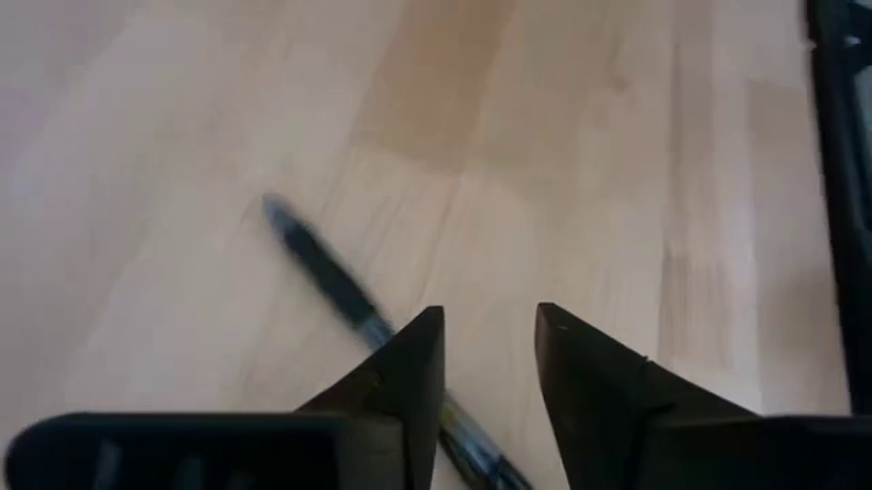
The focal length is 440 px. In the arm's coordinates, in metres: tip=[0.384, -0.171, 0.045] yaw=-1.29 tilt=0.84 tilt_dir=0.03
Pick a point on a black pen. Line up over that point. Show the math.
Black pen: at (483, 464)
Where the gripper would land: (434, 364)
Error right in the image ≈ 0.016 m
Error up in the image ≈ -0.032 m
Image right, in the arm's axes = (cos(yaw), sin(yaw)) = (cos(-1.29), sin(-1.29)) = (0.277, -0.961)
Image up, in the arm's axes = (-sin(yaw), cos(yaw)) = (0.961, 0.277)
Move = error right × image right + error up × image up = 0.016 × (0.277, -0.961) + (-0.032) × (0.961, 0.277) = (-0.026, -0.024) m
Target = tip + move = (0.384, -0.171) + (-0.026, -0.024) = (0.358, -0.195) m
Length of the move = √((-0.026)² + (-0.024)²) = 0.035 m
Lined up before the move (within 0.02 m)? 0.035 ≥ 0.02, so no
